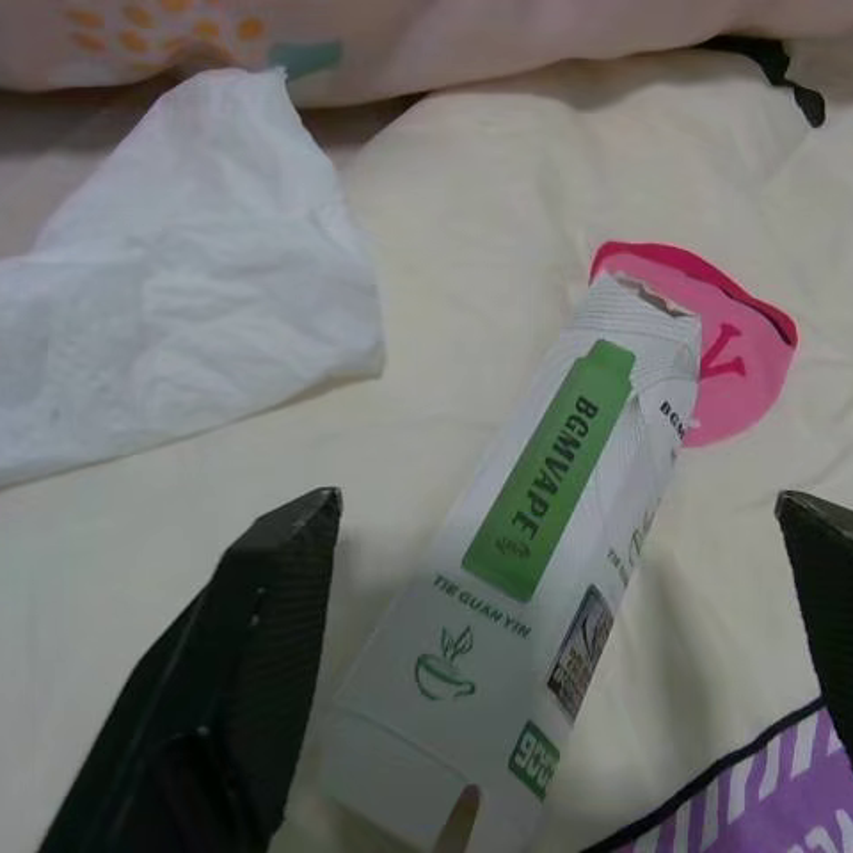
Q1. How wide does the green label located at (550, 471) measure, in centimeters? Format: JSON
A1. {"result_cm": 1.5}

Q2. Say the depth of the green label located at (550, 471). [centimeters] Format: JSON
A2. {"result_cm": 15.6}

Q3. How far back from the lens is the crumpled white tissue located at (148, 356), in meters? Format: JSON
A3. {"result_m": 0.149}

